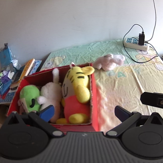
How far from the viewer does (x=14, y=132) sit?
0.154 ft

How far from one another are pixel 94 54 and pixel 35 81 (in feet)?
1.201

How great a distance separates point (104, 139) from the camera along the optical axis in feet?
0.168

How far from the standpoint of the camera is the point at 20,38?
629mm

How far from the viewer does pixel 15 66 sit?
0.748 m

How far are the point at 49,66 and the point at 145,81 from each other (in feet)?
1.798

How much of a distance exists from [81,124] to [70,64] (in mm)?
189

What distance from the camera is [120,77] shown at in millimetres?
374

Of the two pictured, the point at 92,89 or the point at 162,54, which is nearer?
the point at 92,89

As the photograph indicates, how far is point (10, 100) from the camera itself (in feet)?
1.636

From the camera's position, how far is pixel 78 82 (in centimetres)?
21.9

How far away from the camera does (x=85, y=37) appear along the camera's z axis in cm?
62.5

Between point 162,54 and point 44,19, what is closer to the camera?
point 44,19

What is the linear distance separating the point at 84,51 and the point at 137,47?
0.343m

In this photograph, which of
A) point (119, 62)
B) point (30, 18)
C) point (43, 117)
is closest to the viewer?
point (43, 117)

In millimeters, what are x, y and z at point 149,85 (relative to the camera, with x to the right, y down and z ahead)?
(278, 14, 307)

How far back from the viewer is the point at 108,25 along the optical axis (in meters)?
0.537

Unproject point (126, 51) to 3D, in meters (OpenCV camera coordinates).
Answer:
(0.264, -0.177, 0.485)

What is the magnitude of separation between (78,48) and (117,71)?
35.8cm

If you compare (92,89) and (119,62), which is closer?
(92,89)

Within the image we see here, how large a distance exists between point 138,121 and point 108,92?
27.3 centimetres

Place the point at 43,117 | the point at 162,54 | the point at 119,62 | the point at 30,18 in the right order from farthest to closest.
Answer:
the point at 162,54 > the point at 30,18 > the point at 119,62 > the point at 43,117

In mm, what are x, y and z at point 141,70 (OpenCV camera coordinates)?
(279, -56, 370)
